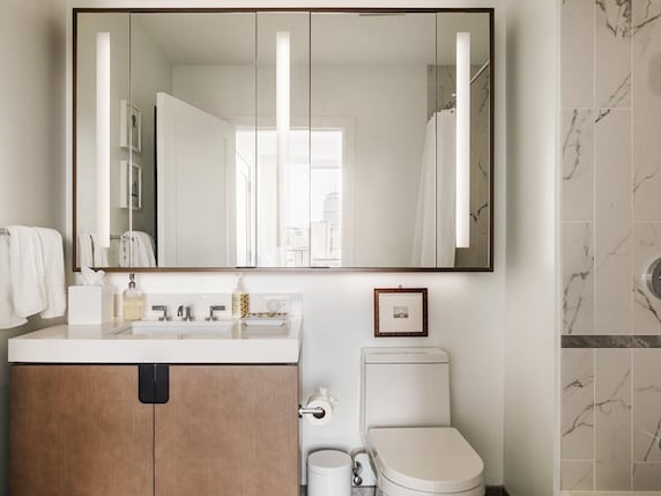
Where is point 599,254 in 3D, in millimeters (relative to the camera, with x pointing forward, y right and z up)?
(1503, 862, -22)

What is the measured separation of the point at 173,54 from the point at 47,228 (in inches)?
33.9

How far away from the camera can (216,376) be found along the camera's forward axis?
4.94 feet

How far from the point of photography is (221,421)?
4.94 feet

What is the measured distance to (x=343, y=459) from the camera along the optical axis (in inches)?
72.9

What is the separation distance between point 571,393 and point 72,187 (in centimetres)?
204

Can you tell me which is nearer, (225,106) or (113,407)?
(113,407)

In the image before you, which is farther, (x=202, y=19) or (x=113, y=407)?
(x=202, y=19)

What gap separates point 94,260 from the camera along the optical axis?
6.28 feet

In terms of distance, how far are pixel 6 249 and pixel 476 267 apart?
1722mm

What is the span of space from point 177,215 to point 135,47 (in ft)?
2.28

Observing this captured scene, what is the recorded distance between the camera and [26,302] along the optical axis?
1.58m

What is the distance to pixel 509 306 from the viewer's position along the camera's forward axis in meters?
1.96

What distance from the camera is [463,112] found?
73.6 inches

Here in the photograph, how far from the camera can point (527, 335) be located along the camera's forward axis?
1753 millimetres

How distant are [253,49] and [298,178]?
554mm

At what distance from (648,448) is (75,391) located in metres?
1.85

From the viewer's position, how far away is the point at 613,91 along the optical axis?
1.50m

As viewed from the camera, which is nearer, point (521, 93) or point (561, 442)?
point (561, 442)

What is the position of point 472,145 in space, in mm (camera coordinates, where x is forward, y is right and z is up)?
(1896, 572, 416)

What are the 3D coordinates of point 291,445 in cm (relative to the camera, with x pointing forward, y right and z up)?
(151, -12, -64)
